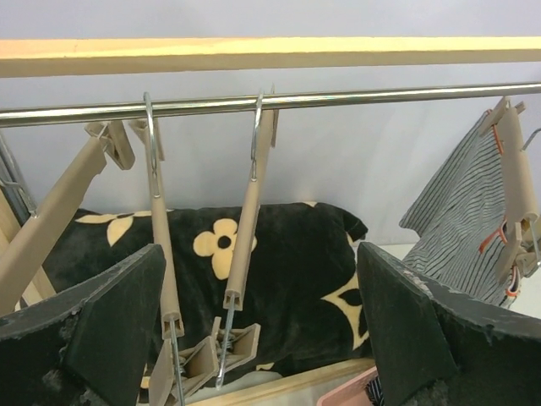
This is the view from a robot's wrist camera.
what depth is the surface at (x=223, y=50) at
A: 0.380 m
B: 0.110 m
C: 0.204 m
C
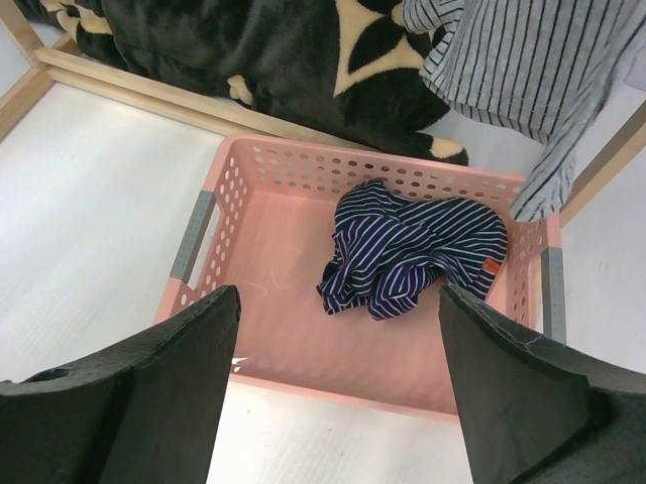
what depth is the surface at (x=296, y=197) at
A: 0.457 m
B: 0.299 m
A
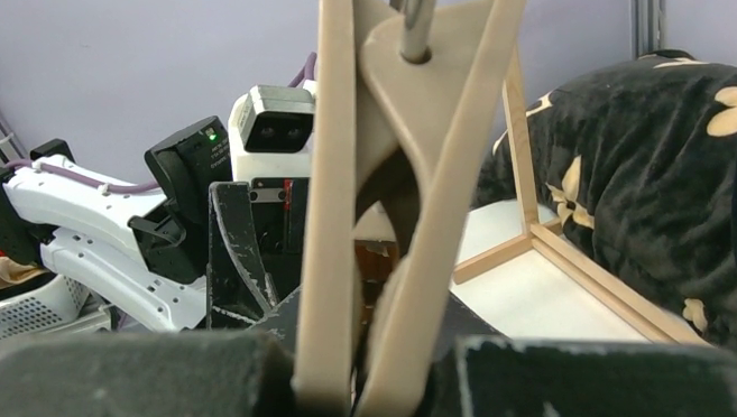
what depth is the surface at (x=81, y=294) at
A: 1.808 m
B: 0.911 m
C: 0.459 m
B
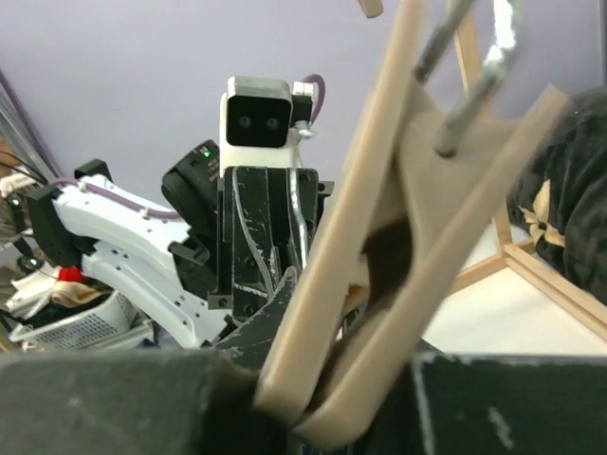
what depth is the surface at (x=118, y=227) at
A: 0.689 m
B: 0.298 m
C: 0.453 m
C
